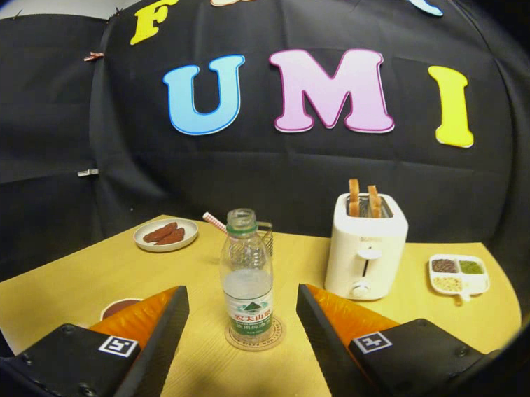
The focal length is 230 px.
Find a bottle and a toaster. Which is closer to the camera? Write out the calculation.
Bottle: at (247, 273), depth ≈ 19.1 cm
Toaster: at (368, 238), depth ≈ 26.3 cm
Comparison: 19.1 < 26.3
Closer to the camera: bottle
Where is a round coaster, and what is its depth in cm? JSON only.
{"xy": [253, 346], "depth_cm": 22.0}
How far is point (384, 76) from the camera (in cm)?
44.9
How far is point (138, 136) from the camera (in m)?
0.871
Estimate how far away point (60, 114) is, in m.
0.781
